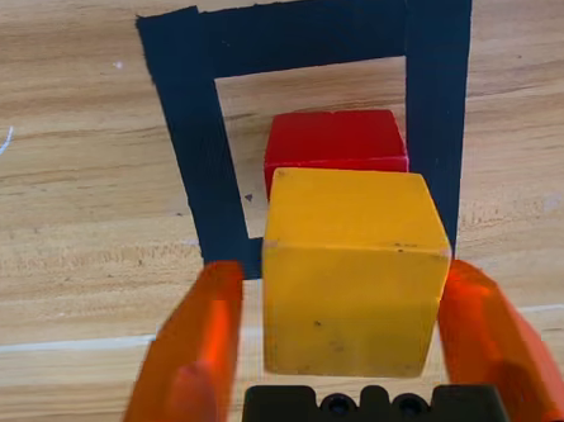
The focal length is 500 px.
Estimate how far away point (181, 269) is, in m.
0.205
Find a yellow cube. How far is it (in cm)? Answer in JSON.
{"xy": [350, 279], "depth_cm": 10.8}
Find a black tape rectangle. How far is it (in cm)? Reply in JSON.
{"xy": [307, 31], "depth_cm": 15.4}
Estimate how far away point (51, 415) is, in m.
0.258
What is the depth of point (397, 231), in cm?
10.9
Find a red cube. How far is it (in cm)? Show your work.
Pixel: (333, 140)
Opposite edges: (265, 154), (399, 134)
Size in pixels = sqrt((399 - 265)**2 + (154 - 134)**2) = 135 px
Real size ~ 4.0 cm
Distance = focal length * real size / size in pixels = 500 * 4.0 / 135 = 14.8 cm
